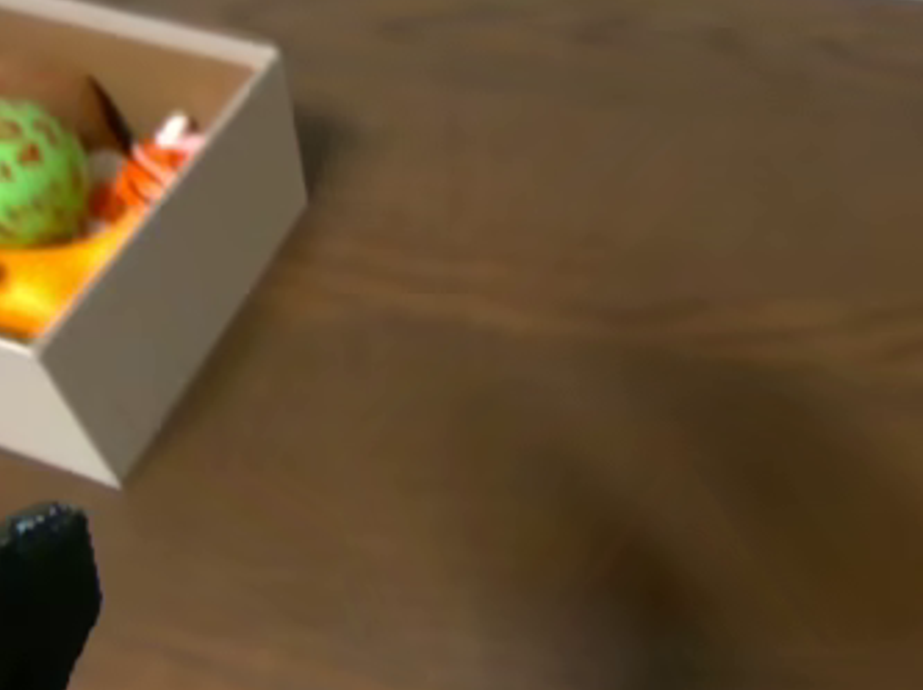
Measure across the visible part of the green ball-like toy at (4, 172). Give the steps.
Actual size ≈ 6.1 cm
Edge pixels: (4, 101), (4, 245)
Size in pixels = 245 − 101 = 144 px
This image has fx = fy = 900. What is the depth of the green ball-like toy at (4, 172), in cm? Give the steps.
Distance = focal length × actual size / size in pixels = 900 × 6.1 / 144 = 38.1 cm
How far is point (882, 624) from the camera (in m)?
0.36
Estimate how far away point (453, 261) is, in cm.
47.4
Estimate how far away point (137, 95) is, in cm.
46.0
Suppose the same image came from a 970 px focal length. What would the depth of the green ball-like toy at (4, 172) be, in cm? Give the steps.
Distance = focal length × actual size / size in pixels = 970 × 6.1 / 144 = 41.1 cm
